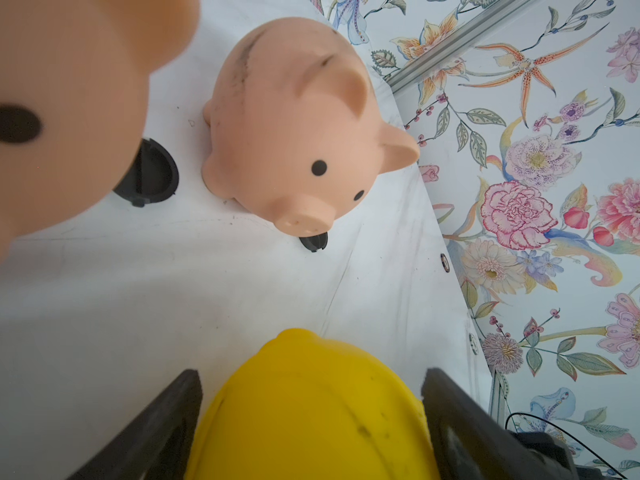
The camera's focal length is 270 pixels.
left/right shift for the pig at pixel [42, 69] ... 1.8 inches left
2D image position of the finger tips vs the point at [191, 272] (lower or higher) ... lower
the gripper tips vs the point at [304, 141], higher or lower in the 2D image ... lower
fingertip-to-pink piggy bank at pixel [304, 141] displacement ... 0.2 inches left, 2.7 inches up and 2.5 inches forward
